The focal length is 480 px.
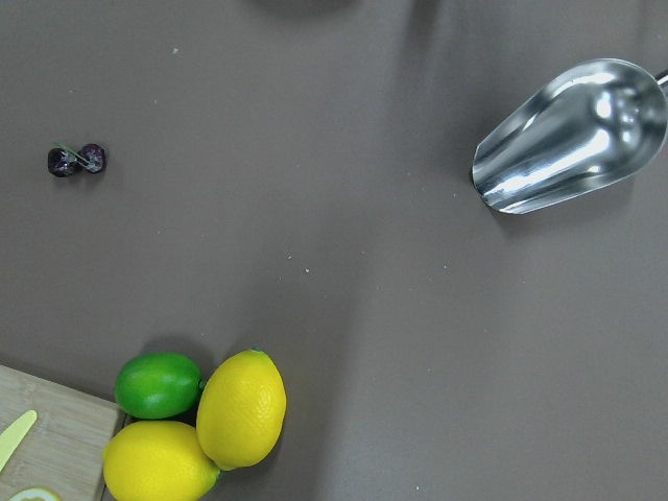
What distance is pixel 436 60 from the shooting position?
0.434 meters

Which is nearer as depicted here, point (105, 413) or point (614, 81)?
point (614, 81)

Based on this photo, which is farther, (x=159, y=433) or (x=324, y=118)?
(x=324, y=118)

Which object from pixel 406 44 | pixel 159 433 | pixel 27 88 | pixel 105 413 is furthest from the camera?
pixel 27 88

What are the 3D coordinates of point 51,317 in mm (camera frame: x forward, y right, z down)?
(441, -260, 63)

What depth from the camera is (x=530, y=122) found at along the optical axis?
397 millimetres

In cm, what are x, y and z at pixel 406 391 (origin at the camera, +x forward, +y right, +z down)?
(40.3, 5.9, 11.9)

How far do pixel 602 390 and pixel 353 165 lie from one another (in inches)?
10.94

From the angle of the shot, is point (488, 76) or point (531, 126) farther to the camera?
point (488, 76)

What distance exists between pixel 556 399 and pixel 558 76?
0.263 m

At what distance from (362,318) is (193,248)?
16.4 cm

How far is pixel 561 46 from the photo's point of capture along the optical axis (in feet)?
1.391

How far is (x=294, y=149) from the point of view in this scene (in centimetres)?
43.7

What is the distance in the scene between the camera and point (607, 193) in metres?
0.405

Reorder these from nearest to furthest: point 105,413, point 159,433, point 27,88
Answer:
point 159,433, point 105,413, point 27,88

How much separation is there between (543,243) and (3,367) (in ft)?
1.582

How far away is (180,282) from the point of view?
0.433 m

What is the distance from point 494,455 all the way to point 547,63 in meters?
0.337

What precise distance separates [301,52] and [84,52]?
215 millimetres

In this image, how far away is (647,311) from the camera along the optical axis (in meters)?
0.392

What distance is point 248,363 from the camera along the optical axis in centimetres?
37.5

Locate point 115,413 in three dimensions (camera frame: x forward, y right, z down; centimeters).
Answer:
(40.9, -18.7, 14.0)

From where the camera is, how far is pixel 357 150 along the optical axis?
16.96 inches
